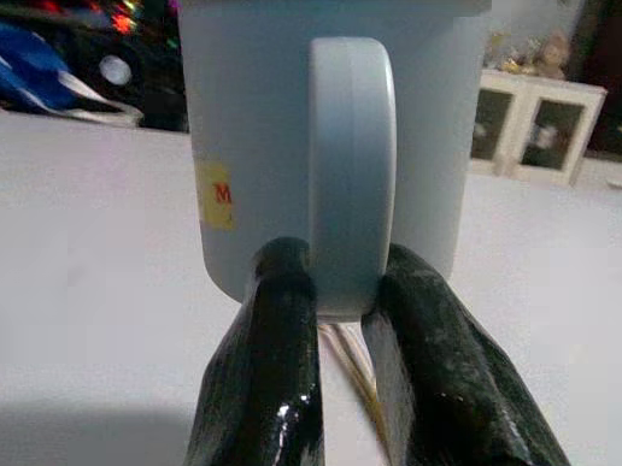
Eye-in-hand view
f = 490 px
Input: pos of the mug handle relative to cam, x forward, y left, z up, in inches
Output: (3.2, -0.3, 1.0)
Input: What are the camera-frame x, y, z coordinates of the yellow label, in inches? The axes are x forward, y left, z up.
Output: (5.1, 0.9, 0.3)
